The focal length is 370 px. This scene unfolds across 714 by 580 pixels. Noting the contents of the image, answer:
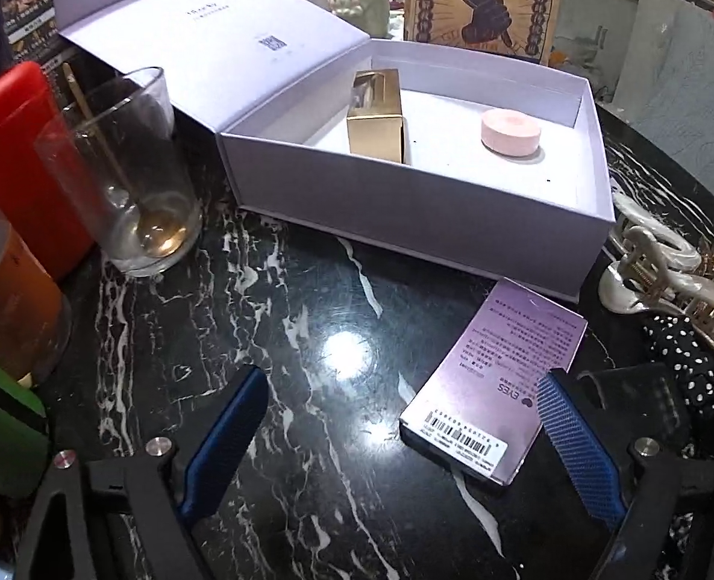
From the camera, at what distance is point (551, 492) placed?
12.2 centimetres

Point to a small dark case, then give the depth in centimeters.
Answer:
(642,402), 10.4 centimeters

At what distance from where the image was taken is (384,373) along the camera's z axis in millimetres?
165

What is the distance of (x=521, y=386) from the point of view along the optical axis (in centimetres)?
13.7

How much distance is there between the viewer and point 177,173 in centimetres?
19.2

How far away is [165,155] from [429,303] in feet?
0.539

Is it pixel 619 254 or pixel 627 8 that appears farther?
pixel 627 8

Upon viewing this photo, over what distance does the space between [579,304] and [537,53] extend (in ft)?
0.925

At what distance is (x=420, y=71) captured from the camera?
0.319m

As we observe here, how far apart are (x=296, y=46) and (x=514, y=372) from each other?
0.955 feet

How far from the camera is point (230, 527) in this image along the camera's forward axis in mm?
125

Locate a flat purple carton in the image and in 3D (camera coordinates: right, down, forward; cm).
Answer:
(491, 377), at (5.4, 3.7, 14.1)

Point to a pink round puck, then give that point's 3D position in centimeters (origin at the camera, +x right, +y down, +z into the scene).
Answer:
(511,134), at (11.4, -11.6, 24.1)

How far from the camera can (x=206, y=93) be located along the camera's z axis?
207 millimetres

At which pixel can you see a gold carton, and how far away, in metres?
(377, 118), 0.215 metres

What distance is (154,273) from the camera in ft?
0.683

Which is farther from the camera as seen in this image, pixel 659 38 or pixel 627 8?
pixel 627 8

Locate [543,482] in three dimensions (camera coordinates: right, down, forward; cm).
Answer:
(7.5, 8.2, 12.5)

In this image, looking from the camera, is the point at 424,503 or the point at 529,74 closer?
the point at 424,503

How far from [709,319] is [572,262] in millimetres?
93

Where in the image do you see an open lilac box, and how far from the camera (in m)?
[419,209], 0.178 m

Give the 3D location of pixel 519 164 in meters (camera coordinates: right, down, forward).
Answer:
(0.123, -0.096, 0.250)

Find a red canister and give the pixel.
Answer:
(9, 155)
